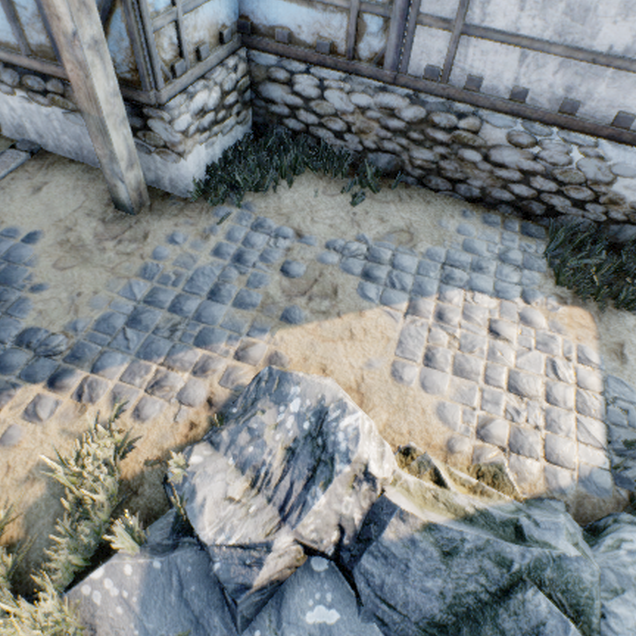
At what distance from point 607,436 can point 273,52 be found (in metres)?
4.93

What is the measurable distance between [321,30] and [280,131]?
48.8 inches

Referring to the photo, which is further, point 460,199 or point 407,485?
point 460,199

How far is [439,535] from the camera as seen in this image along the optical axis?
2642 mm

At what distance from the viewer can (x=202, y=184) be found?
507 cm

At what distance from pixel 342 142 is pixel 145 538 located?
4423 mm

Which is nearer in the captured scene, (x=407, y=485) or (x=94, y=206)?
(x=407, y=485)

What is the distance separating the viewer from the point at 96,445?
130 inches

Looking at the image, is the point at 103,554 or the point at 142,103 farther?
the point at 142,103

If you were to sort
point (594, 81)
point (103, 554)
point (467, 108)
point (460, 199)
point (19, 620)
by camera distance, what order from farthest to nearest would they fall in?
point (460, 199)
point (467, 108)
point (594, 81)
point (103, 554)
point (19, 620)

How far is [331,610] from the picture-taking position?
2584 millimetres

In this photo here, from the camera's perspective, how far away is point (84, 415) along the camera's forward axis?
354 cm

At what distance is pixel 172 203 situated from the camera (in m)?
5.02

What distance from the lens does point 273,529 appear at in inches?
102

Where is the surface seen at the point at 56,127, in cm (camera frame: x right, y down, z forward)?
(-288, -211, 511)

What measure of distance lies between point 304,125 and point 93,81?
2396mm

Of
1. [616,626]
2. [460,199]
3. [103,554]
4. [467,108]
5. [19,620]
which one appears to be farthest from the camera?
[460,199]

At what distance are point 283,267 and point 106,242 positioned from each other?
177 cm

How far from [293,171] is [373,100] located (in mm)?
1169

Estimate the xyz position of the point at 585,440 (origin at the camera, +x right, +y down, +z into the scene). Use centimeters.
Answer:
(204, 93, 363)

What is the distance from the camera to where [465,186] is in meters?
5.17

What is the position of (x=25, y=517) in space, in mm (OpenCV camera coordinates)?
(-1887, 1278, 3109)

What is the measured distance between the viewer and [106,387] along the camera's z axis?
3686mm
